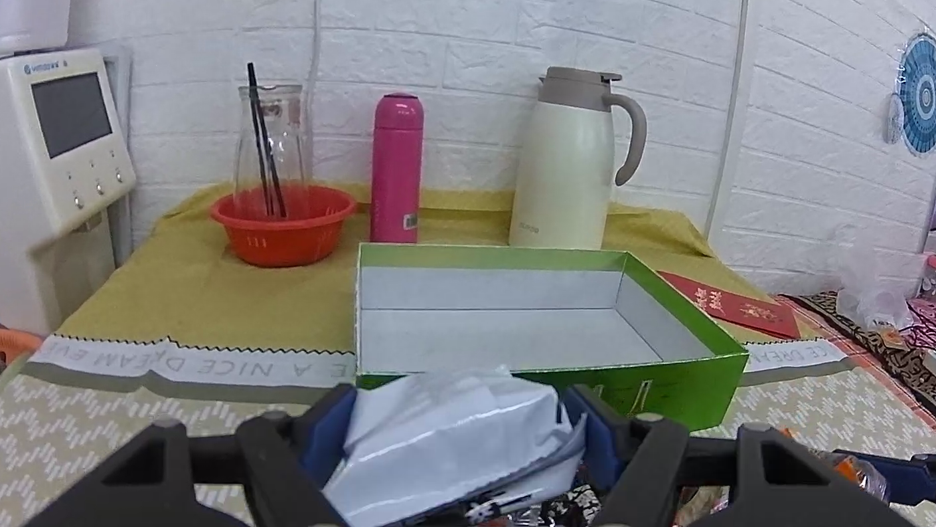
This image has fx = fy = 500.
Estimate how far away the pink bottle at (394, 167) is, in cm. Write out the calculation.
Real size ≈ 6.1 cm
Endpoints: (371, 166), (421, 169)
Size in the image = √((421 - 371)² + (169 - 166)²) = 50 px
Depth = focal length · real size / size in the image = 500 · 6.1 / 50 = 61.0 cm
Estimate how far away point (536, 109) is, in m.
0.611
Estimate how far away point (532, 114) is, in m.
0.618
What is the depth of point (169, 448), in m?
0.075
